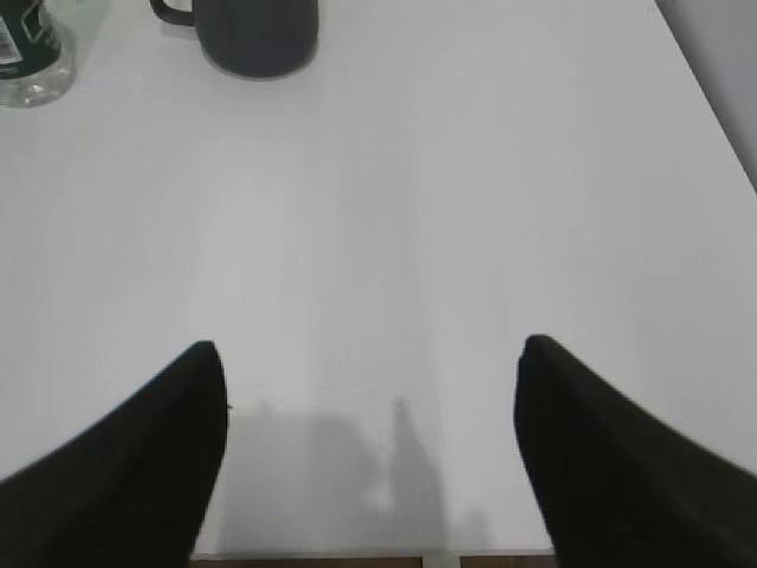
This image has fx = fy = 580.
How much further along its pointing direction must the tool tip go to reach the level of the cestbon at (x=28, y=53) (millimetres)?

288 millimetres

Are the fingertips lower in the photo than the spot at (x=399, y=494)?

no

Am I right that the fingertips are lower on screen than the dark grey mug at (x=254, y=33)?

yes

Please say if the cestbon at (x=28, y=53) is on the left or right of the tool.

left

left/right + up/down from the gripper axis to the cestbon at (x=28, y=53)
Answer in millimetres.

208 millimetres left, 41 millimetres up

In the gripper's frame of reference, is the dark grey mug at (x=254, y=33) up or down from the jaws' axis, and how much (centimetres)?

5.1 centimetres up

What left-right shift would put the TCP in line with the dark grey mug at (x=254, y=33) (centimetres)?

7.3 centimetres left

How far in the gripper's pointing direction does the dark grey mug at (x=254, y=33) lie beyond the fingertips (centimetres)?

31.2 centimetres

